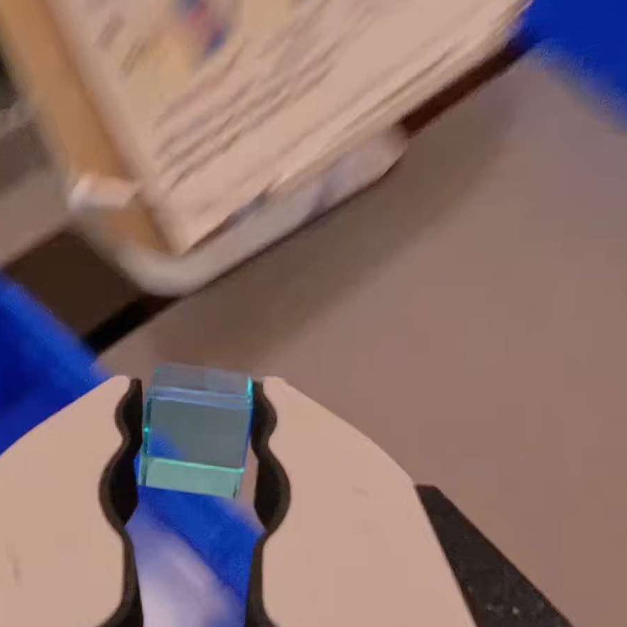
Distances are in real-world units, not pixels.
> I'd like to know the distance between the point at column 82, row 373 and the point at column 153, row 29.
14.5 centimeters
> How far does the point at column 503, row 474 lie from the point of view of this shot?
33.8 centimeters
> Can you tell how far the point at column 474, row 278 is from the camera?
42.6 centimeters
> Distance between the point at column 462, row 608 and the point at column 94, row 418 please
7.0 centimeters
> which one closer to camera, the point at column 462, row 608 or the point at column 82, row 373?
the point at column 462, row 608
